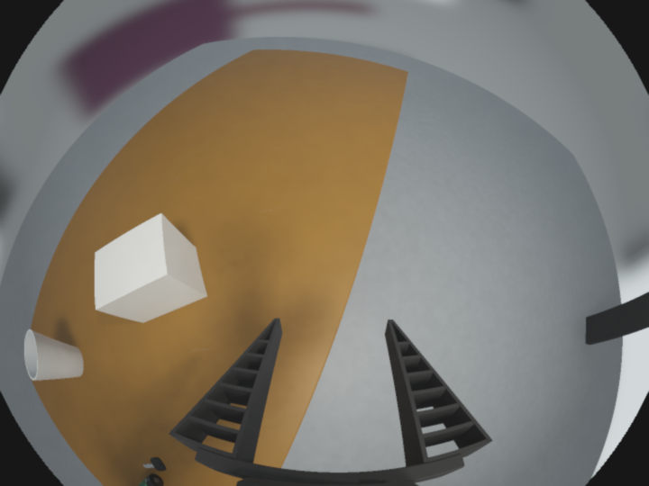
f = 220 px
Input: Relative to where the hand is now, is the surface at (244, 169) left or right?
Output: For the surface at (244, 169), it's left.
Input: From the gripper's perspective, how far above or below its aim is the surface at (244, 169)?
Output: Move 7.0 cm up.
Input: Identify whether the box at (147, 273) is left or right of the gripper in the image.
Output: For the box, it's left.
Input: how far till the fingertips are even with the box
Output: 4.9 cm ahead.
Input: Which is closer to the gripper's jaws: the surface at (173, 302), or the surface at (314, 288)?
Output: Go with the surface at (314, 288).
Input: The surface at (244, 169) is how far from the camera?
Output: The camera is 36.2 cm from the surface at (244, 169).
